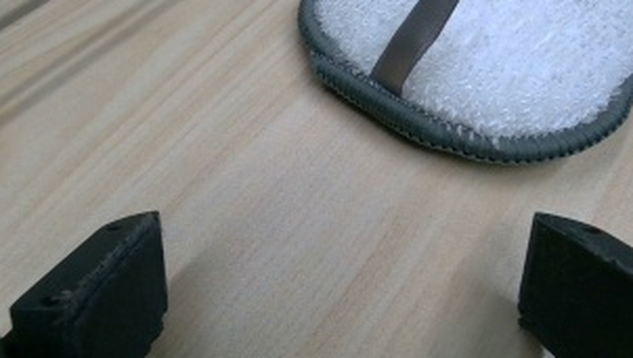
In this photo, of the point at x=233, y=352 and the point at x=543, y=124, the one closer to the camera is the point at x=233, y=352.
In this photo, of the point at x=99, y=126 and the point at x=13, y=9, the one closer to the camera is the point at x=99, y=126.
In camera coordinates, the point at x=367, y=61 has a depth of 13 cm.
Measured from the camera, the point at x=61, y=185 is 12 cm away.
